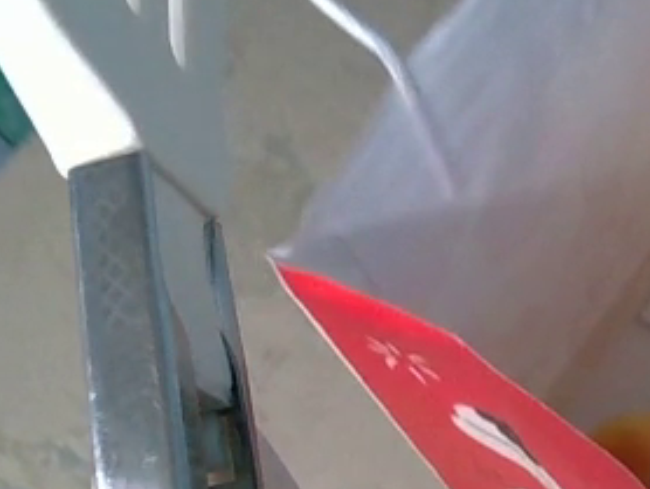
The Euclidean distance from the surface at 43,272 to the surface at 363,99 measures 23.6 centimeters.
The Euclidean distance from the surface at 559,441 to the surface at 555,286 measures 19.7 centimeters.
The Euclidean distance from the surface at 291,174 to the surface at 298,267 measures 36.4 centimeters.
The distance from the camera to the surface at 298,267 is 23.1 centimeters.
In terms of distance to the camera, between the surface at 139,429 and the surface at 291,174 the larger belongs to the surface at 291,174.
The camera is separated from the surface at 559,441 by 18.9 centimeters.
Behind the surface at 555,286, at a greater camera distance, sits the surface at 43,272, by 24.4 centimeters.
The depth of the surface at 363,99 is 60.0 centimeters.
